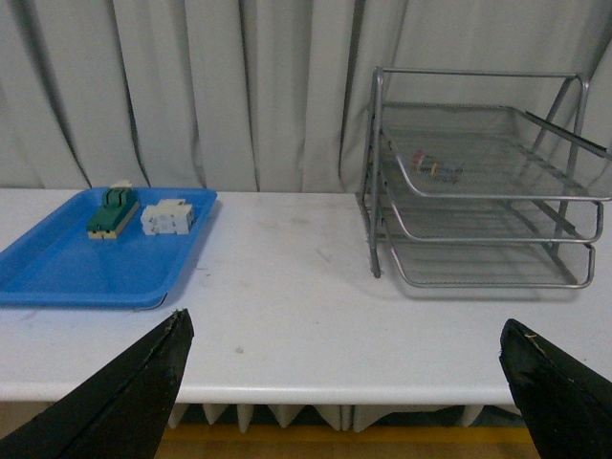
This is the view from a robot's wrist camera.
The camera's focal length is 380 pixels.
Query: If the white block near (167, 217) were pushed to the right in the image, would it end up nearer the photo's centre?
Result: Yes.
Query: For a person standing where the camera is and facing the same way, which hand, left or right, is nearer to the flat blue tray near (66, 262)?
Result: Left.
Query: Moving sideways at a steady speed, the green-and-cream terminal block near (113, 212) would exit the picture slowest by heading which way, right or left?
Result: Right.
